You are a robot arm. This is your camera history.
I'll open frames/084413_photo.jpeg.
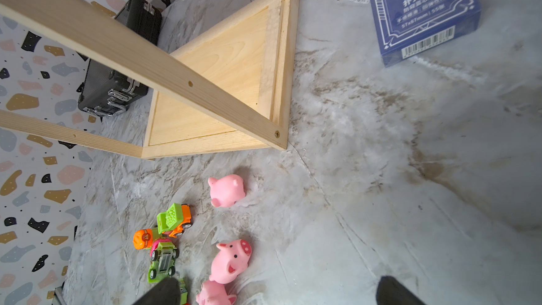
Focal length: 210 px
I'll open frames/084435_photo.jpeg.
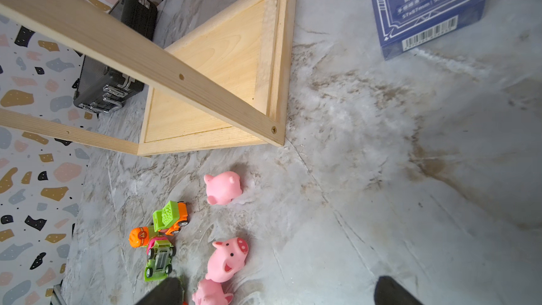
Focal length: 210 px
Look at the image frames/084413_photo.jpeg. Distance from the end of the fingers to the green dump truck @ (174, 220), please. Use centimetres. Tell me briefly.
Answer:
22.3 centimetres from the fingertips.
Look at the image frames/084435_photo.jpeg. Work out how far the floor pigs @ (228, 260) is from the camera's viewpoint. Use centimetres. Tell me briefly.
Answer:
Around 20.1 centimetres.
